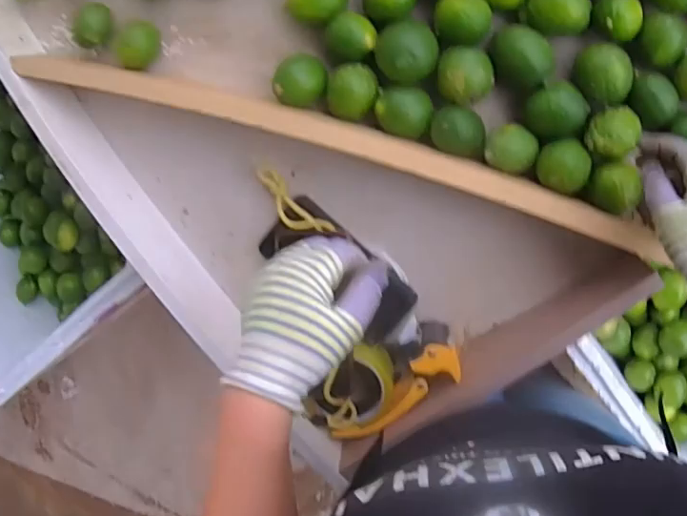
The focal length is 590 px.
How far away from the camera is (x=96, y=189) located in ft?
1.801

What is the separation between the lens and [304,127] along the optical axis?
51.7cm

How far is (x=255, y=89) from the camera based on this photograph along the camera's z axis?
1.769 ft

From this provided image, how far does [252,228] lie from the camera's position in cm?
60.3

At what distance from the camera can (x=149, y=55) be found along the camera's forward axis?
0.536 metres

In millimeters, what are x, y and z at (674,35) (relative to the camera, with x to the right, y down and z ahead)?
(287, -219, 450)

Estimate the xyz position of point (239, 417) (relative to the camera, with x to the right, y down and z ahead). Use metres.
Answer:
(-0.075, 0.107, 0.392)

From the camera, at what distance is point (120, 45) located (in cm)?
53.2

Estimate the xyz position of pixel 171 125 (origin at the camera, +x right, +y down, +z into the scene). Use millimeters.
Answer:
(-184, -141, 586)

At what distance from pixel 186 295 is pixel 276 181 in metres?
0.141

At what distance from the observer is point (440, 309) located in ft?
1.988

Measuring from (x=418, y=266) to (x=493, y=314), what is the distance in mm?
94

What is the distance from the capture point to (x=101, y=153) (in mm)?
588

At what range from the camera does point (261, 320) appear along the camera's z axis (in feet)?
1.328
